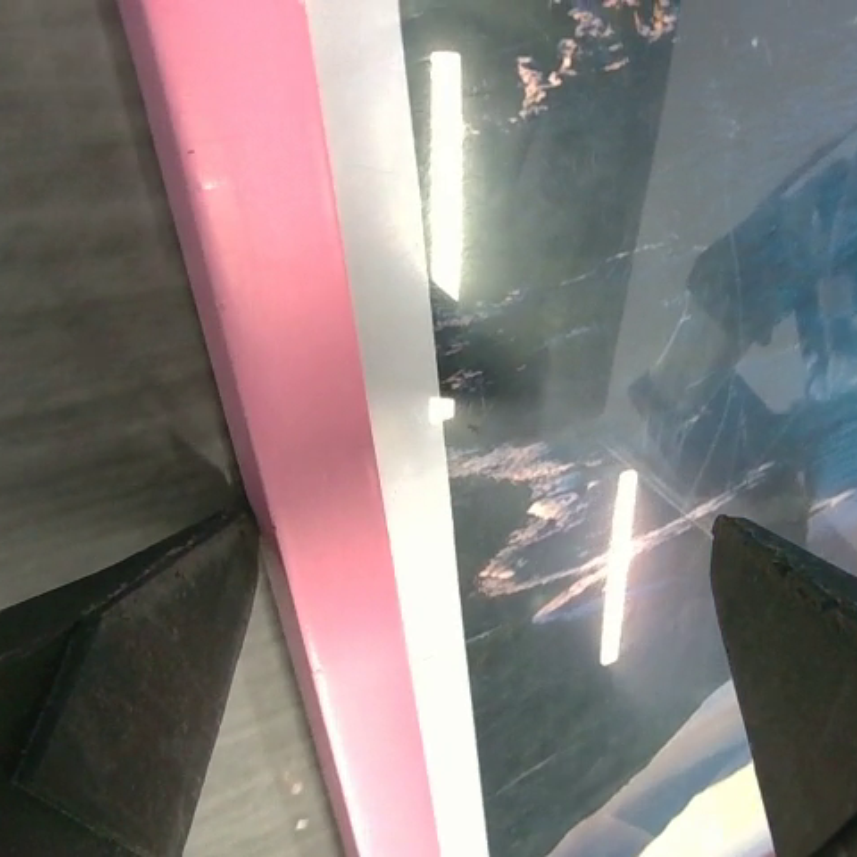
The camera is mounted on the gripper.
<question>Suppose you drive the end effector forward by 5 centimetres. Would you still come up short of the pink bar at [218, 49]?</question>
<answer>no</answer>
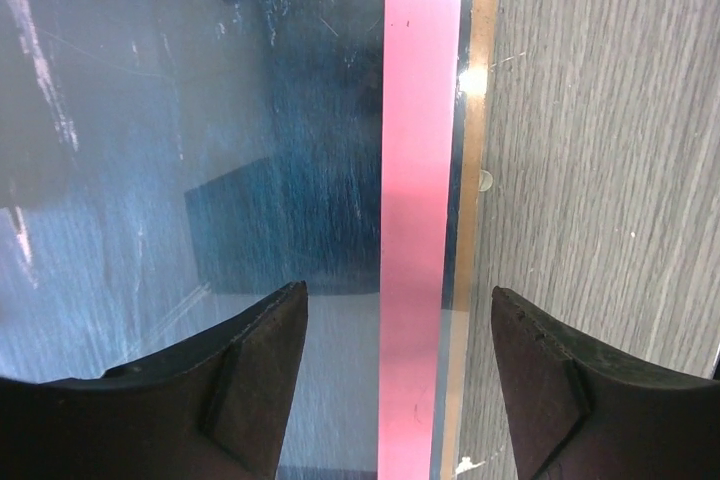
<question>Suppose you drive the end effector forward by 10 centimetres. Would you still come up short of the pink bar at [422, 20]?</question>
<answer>no</answer>
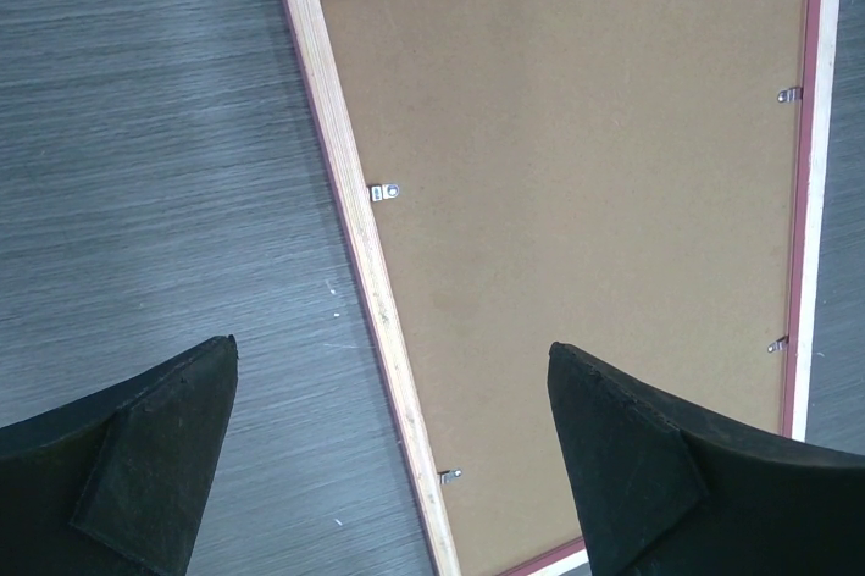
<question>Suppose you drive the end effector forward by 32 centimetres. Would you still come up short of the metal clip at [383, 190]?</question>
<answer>no</answer>
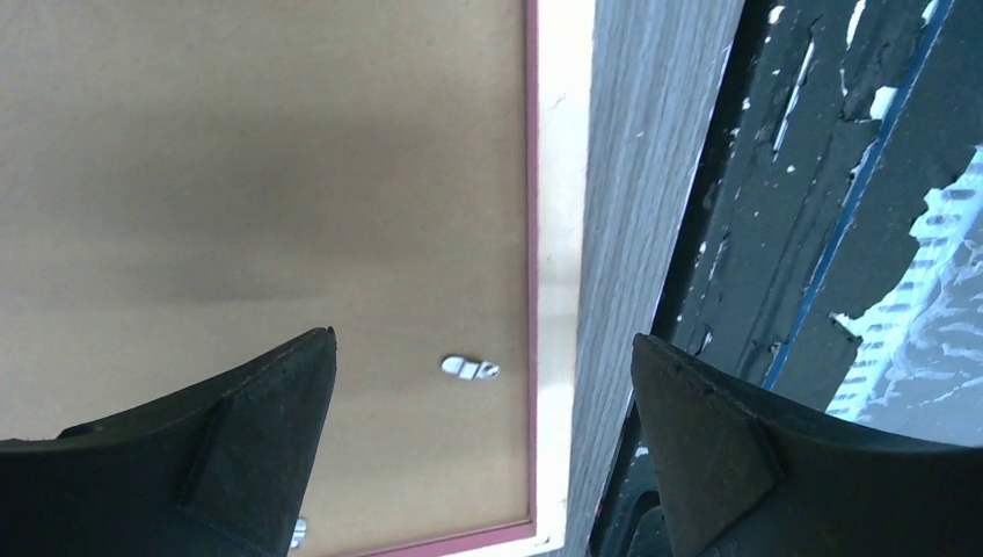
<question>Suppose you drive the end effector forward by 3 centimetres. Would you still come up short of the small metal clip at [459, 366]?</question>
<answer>no</answer>
